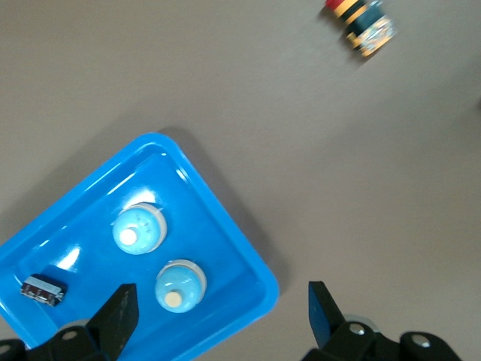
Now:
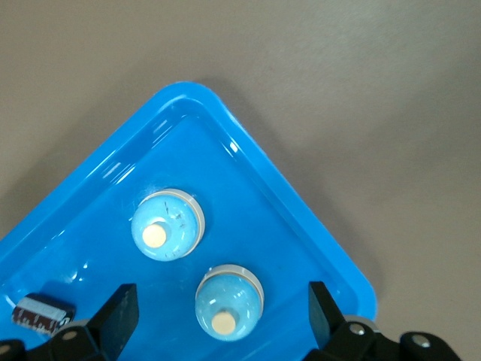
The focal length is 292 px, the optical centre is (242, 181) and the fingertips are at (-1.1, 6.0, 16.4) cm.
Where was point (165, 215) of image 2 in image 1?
[137, 223]
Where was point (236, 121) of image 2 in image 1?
[188, 161]
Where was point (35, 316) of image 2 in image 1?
[38, 290]
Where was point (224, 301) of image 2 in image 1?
[175, 285]
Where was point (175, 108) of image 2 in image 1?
[147, 150]
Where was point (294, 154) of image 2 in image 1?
[231, 184]
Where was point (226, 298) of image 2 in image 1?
[177, 283]
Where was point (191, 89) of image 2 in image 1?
[158, 138]
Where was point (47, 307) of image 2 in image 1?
[47, 284]
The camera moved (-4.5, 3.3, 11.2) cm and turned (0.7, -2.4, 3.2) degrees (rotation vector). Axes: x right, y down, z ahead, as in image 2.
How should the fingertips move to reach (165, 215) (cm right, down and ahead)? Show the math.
Same point in image 1: (137, 223)
Lens distortion: small
Without the rotation = (137, 223) rotated by (-0.7, 2.4, -3.2) degrees = (153, 231)
Disparity in y = 231 - 215 = 16 px
Pixels from centre = 231 - 181 = 50 px
Depth = (focal length · move down - pixels from centre · move ahead) / disparity = (292 · 3.3 - 50 · 11.2) / 16 = (963.6 - 560) / 16 = 403.6 / 16 = 25.2 cm
Right of the camera = (x - centre x) · depth / focal length = (165 - 242) · 25.2 / 292 = -6.6 cm
Down from the camera = (y - centre y) · depth / focal length = (215 - 181) · 25.2 / 292 = 2.9 cm
From the fingertips = (right, down, depth) - fingertips = (-6.6, 2.9, 25.2) - (-1.1, 6.0, 16.4) = (-5.5, -3.1, 8.8) cm
Between the fingers? no
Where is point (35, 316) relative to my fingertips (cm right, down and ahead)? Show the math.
Same point in image 1: (38, 290)
Lens distortion: small
Without the rotation = (38, 290) rotated by (-0.7, 2.4, -3.2) degrees = (61, 302)
Disparity in x = 61 - 35 = 26 px
Pixels from centre = 61 - 242 = -181 px
Depth = (focal length · move right - pixels from centre · move ahead) / disparity = (292 · (-4.5) - (-181) · 11.2) / 26 = (-1314 - (-2027.2)) / 26 = 713.2 / 26 = 27.4 cm
Right of the camera ≈ -19.6 cm
Down from the camera ≈ 12.8 cm
From the fingertips = (right, down, depth) - fingertips = (-19.6, 12.8, 27.4) - (-1.1, 6.0, 16.4) = (-18.5, 6.8, 11.0) cm
Between the fingers? no
